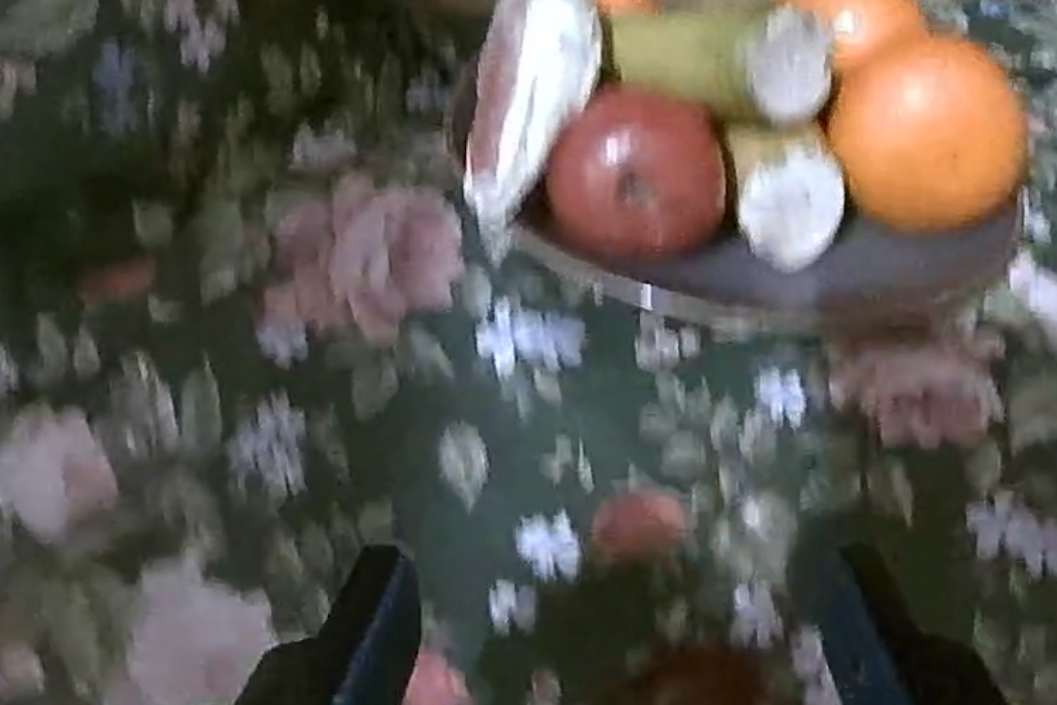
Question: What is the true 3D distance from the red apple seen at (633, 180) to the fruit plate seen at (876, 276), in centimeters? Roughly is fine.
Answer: 8 cm

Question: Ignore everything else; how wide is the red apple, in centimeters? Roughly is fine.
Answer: 5 cm

